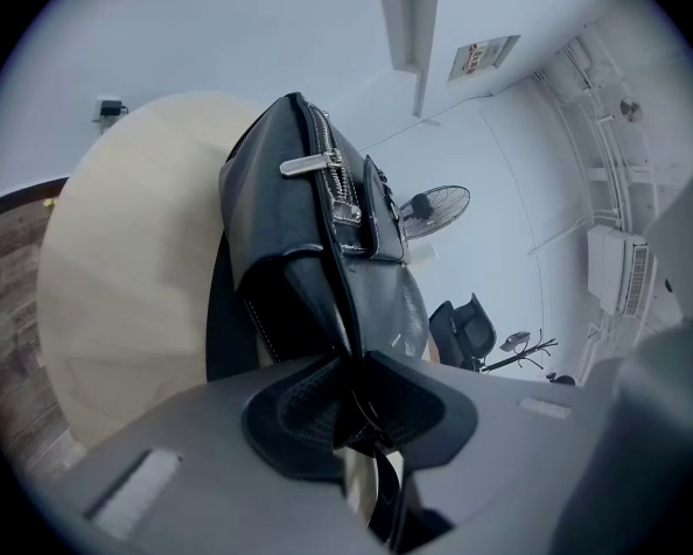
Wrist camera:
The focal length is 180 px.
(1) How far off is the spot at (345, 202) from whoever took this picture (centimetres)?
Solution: 10.7 centimetres
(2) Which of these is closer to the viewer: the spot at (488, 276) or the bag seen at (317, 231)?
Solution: the bag seen at (317, 231)
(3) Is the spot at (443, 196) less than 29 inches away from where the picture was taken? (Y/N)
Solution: N
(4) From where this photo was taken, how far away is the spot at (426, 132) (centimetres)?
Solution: 117.0 centimetres
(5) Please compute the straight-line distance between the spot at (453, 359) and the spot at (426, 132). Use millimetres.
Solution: 1720 millimetres
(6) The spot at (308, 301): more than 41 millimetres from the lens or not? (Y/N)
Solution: Y
